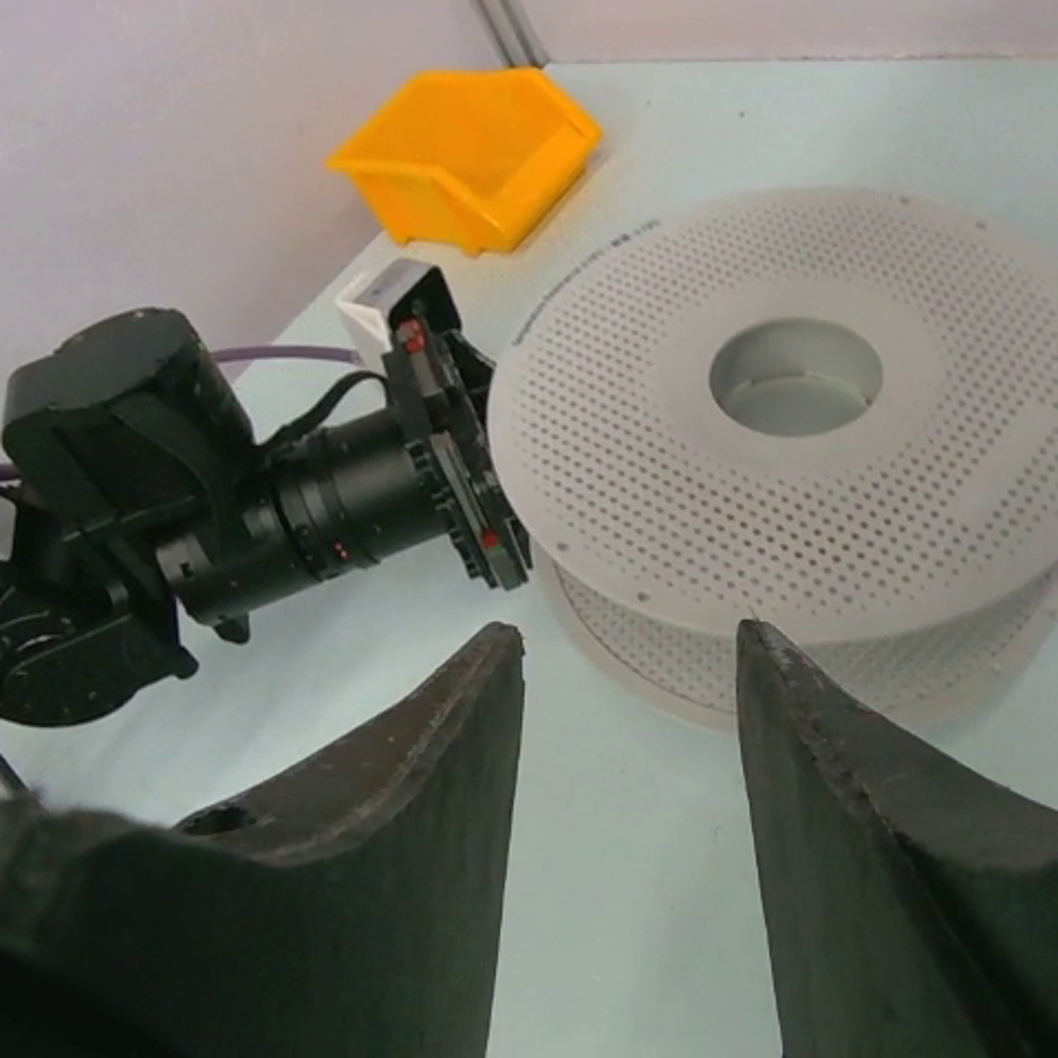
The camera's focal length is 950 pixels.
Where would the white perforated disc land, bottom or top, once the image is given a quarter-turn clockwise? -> bottom
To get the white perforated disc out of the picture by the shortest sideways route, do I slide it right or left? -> right
